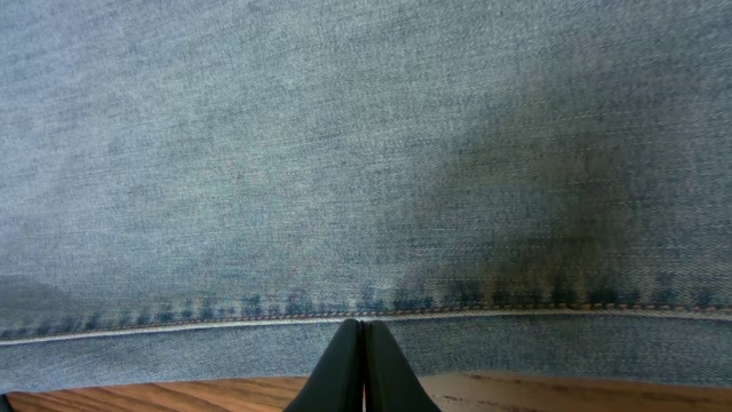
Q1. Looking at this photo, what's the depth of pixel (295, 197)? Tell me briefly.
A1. The camera is 0.130 metres from pixel (295, 197).

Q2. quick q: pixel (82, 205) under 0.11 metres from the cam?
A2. no

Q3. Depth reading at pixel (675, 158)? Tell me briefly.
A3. I'd say 0.091 metres.

